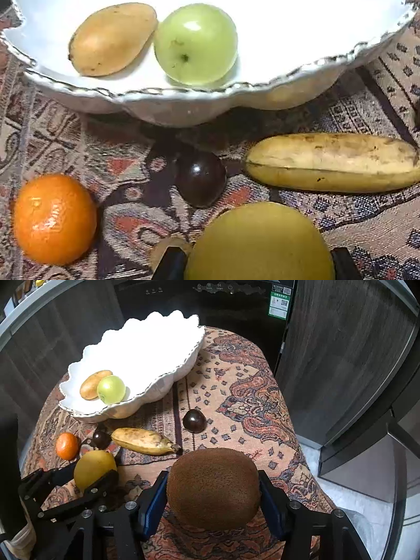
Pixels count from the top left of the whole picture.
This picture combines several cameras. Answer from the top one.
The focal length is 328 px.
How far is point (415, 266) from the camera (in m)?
0.143
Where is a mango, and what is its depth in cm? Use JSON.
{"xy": [112, 38], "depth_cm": 17.3}
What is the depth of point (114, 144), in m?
0.182
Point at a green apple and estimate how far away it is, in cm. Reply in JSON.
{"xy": [196, 43], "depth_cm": 16.2}
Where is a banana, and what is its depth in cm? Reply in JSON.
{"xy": [341, 163], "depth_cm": 14.7}
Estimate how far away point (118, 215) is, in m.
0.161
